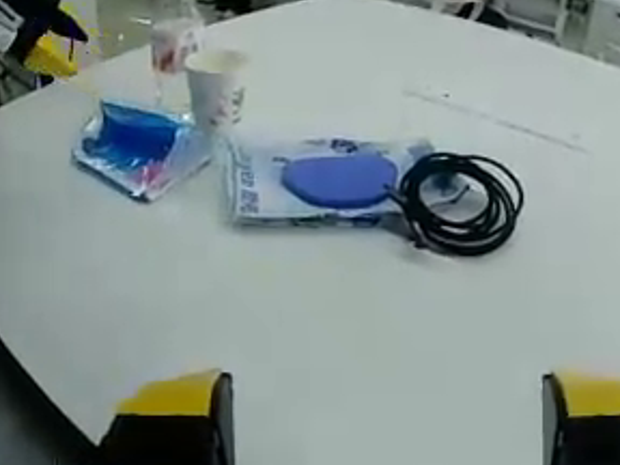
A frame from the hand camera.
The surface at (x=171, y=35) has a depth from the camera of seventeen inches.
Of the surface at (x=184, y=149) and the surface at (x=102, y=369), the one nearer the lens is the surface at (x=102, y=369).
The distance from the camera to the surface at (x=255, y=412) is ten inches.
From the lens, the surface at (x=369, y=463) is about nine inches away.
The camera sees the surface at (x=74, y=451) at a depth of nine inches.
